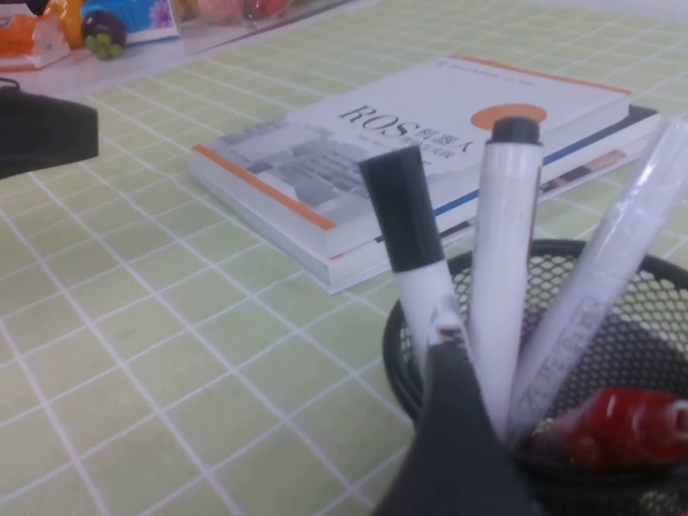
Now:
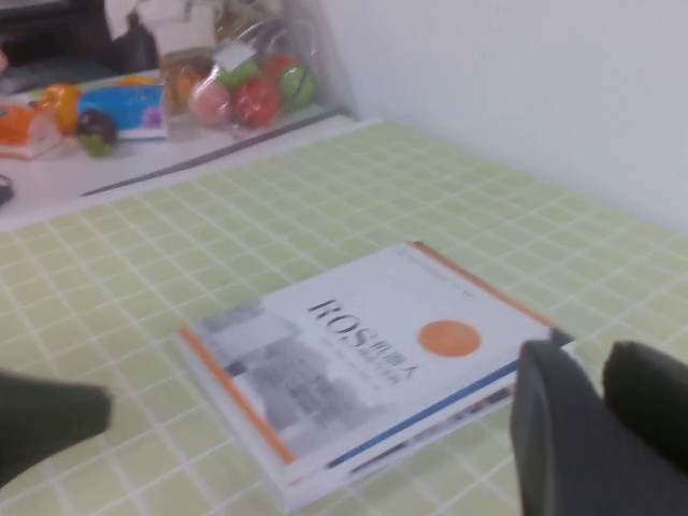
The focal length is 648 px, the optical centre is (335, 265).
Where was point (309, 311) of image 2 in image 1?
[339, 117]
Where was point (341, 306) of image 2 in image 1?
[376, 110]
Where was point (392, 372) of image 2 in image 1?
[444, 149]
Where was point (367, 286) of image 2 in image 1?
[405, 92]
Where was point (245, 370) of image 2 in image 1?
[270, 167]
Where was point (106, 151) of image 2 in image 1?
[116, 52]
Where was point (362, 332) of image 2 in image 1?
[404, 125]
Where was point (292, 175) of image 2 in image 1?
[313, 42]
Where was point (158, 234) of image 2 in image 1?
[172, 100]
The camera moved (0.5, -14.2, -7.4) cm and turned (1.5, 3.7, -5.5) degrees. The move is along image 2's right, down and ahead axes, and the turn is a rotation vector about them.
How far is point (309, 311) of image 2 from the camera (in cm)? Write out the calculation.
In image 1: (339, 117)
Lens distortion: small
Corrected for the turn = (339, 117) rotated by (-1.5, -3.7, 5.5) degrees = (311, 134)
Parallax in y = 134 - 311 = -177 px
Pixels from centre = 134 - 265 = -131 px
Depth = (focal length × move down - pixels from centre × move ahead) / parallax = (648 × (-14.2) - (-131) × (-7.4)) / (-177) = (-9201.6 - 969.4) / (-177) = -10171 / (-177) = 57.5 cm
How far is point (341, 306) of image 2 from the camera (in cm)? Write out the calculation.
In image 1: (376, 110)
Lens distortion: small
Corrected for the turn = (376, 110) rotated by (-1.5, -3.7, 5.5) degrees = (348, 131)
Parallax in y = 131 - 306 = -175 px
Pixels from centre = 131 - 265 = -134 px
Depth = (focal length × move down - pixels from centre × move ahead) / parallax = (648 × (-14.2) - (-134) × (-7.4)) / (-175) = (-9201.6 - 991.6) / (-175) = -10193.2 / (-175) = 58.2 cm
